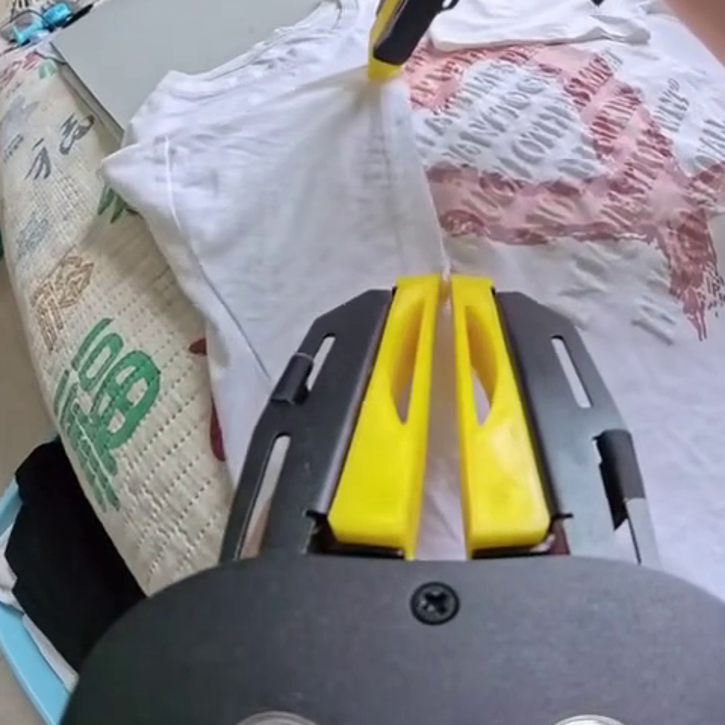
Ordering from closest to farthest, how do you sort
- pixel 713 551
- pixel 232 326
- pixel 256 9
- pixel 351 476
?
pixel 351 476, pixel 713 551, pixel 232 326, pixel 256 9

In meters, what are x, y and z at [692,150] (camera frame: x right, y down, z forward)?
(0.227, -0.139, 0.208)

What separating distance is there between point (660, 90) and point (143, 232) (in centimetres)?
44.6

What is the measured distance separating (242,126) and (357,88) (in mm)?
103

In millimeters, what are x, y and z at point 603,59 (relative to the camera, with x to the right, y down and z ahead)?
(205, -259, 264)

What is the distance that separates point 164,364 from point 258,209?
0.116 meters

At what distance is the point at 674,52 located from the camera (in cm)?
25.5

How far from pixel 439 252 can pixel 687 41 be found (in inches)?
15.19

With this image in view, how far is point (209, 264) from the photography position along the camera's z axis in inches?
10.29

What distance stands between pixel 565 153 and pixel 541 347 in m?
0.214

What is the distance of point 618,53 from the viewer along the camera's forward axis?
10.47 inches

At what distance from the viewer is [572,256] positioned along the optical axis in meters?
0.201

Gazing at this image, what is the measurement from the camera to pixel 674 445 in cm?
15.4

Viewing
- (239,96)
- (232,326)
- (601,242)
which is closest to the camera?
(601,242)

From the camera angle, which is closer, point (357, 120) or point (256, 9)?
point (357, 120)

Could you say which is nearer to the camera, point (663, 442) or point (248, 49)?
point (663, 442)

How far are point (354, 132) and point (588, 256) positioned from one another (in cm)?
19.0

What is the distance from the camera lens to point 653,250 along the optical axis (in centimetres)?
19.0

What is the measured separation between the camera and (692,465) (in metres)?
0.148

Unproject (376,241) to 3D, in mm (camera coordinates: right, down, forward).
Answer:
(7, -68, 236)

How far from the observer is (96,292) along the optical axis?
1.004 ft

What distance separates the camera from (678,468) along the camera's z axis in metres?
0.150

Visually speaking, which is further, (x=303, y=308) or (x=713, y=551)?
(x=303, y=308)
